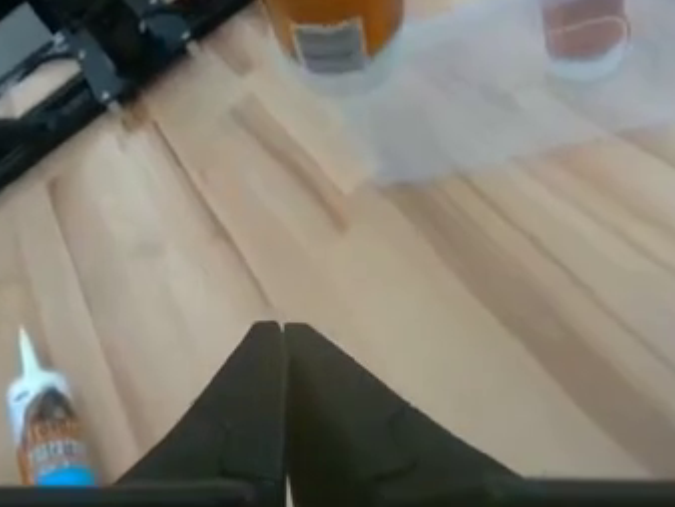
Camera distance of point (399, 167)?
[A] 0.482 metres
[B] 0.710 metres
A
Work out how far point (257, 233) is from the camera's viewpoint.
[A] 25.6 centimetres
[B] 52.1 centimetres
B
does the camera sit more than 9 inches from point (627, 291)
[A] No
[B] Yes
B
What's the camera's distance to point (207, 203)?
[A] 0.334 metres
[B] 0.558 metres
B
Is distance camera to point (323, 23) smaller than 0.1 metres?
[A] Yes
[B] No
B
